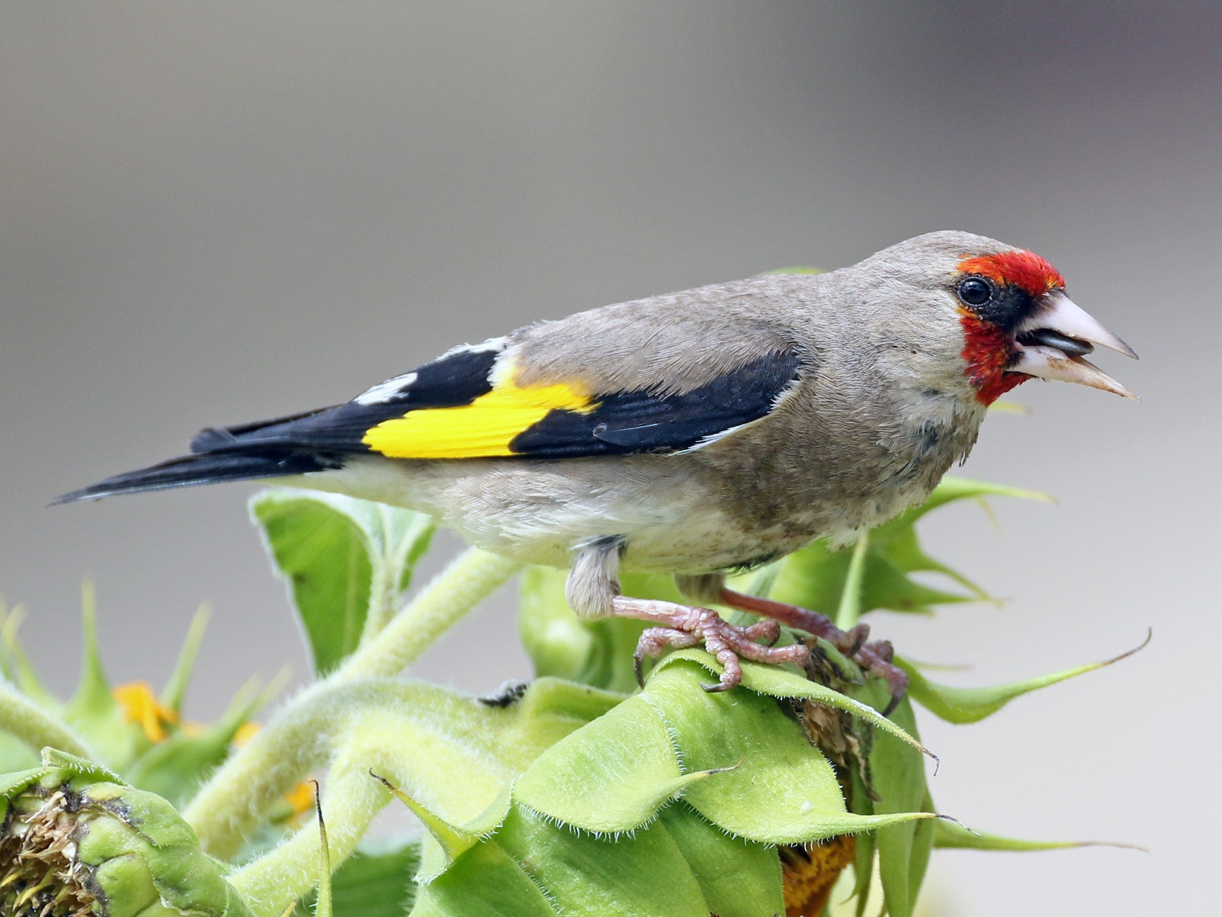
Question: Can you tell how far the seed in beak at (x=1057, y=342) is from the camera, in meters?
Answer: Approx. 0.198m.

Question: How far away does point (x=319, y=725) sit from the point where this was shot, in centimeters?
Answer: Approx. 17.8cm.

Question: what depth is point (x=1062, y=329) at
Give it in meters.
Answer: Approx. 0.197m.

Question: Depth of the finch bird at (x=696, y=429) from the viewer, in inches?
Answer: Approx. 7.7in.

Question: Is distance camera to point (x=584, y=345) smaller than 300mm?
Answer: Yes.

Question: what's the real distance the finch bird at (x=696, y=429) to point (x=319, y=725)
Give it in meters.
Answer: Approx. 0.051m.

